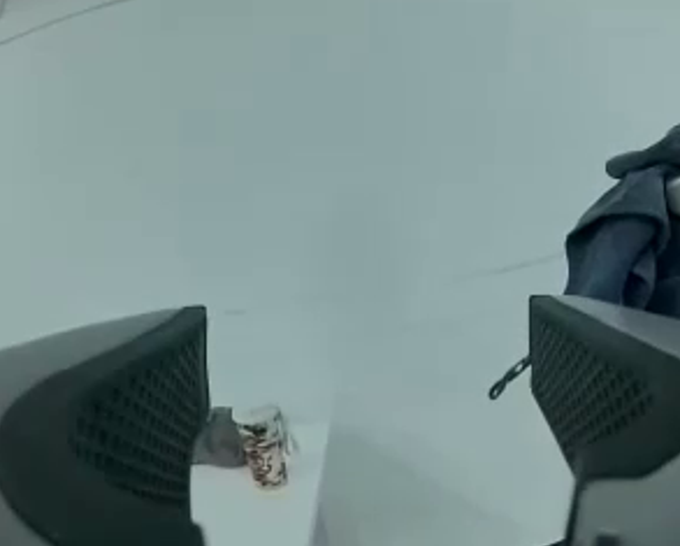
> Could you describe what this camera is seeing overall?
Two dark, textured gripper fingers frame a mostly bare, pale scene. Dark blue cloth is bunched up at the right edge, with a small dark loop near the right finger. Near the left finger, a small patterned item and something grey sit on a white surface.
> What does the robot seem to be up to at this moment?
Unclear; its open gripper holds nothing
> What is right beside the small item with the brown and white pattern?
A small grey object is right next to it, on its left.
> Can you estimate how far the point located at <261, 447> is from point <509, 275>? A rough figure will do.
approx. 796 millimeters
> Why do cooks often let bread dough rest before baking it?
Resting gives the yeast time to produce gas, so the dough rises and the bread turns out lighter.
